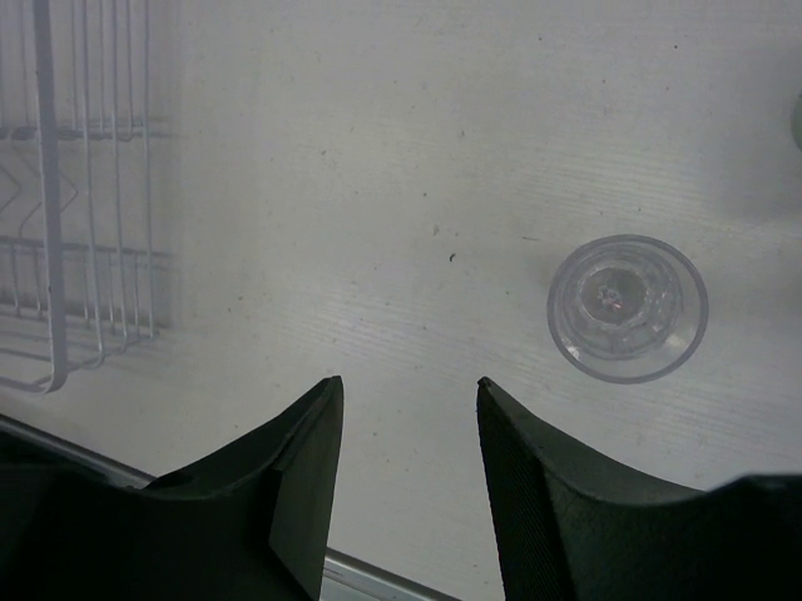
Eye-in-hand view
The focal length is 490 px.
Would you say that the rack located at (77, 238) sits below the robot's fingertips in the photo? No.
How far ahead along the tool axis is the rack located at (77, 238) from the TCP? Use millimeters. 254 millimeters from the fingertips.
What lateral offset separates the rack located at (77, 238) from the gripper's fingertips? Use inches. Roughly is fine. Something like 12 inches left.
